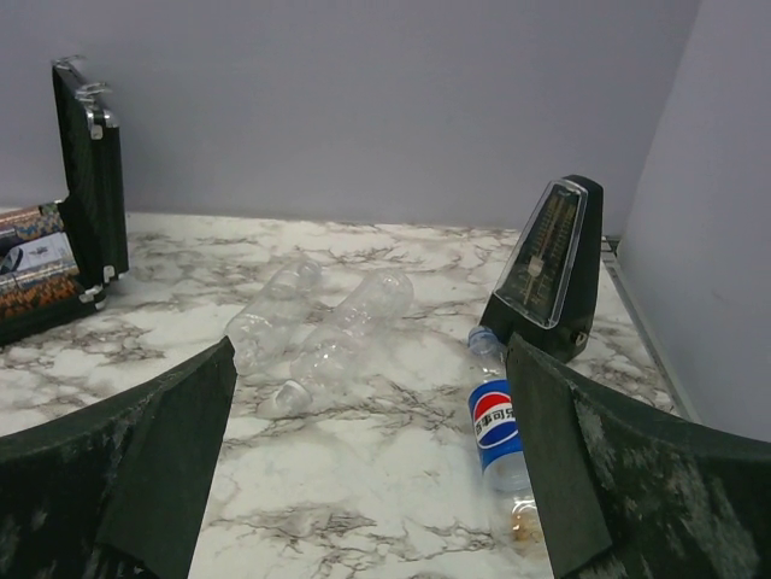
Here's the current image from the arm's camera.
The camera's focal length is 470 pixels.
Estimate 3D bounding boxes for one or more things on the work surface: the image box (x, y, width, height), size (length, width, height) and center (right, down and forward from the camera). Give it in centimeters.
clear plastic bottle: [263, 269, 150, 147], [20.9, 6.4, 6.1], [-3.9, 5.4, 51.9] cm

